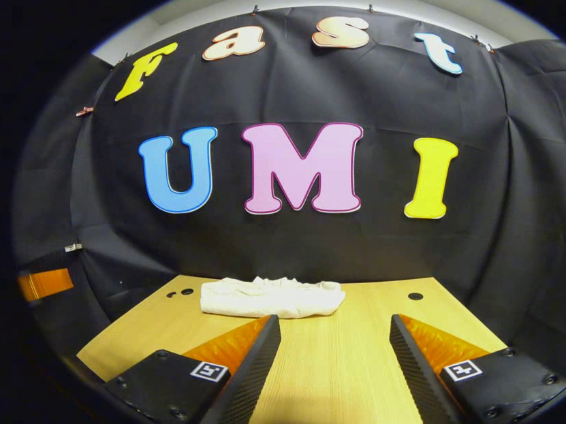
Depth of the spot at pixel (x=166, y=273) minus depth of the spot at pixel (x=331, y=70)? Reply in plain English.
Along the depth axis, the spot at pixel (x=166, y=273) lies beyond the spot at pixel (x=331, y=70) by 29.5 centimeters.

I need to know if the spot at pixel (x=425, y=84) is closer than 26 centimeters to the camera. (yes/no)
no

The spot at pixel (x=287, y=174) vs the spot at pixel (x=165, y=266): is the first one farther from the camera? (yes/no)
no

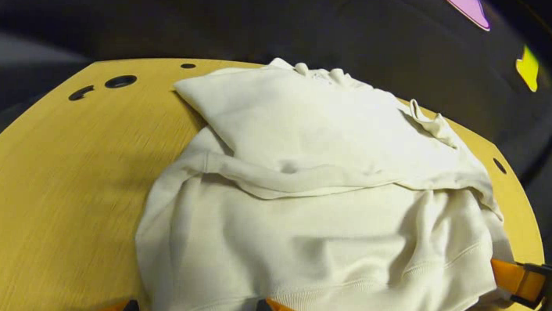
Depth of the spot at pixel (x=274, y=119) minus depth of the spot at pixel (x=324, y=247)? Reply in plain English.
Along the depth axis, the spot at pixel (x=274, y=119) lies beyond the spot at pixel (x=324, y=247) by 9.3 centimeters.

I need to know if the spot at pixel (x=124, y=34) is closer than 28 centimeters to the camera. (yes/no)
no

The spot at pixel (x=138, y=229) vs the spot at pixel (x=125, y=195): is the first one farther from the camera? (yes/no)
no

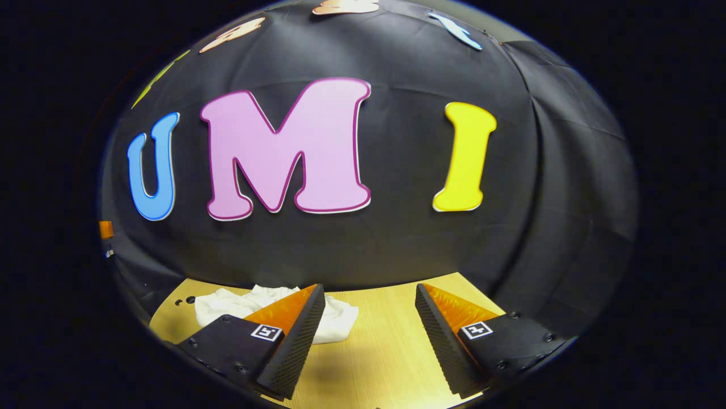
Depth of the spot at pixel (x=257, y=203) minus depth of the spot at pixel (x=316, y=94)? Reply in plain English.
Along the depth axis, the spot at pixel (x=257, y=203) lies beyond the spot at pixel (x=316, y=94) by 4.7 centimeters.

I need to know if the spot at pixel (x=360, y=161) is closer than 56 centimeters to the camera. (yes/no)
yes

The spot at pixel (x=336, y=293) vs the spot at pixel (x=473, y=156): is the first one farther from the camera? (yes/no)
yes

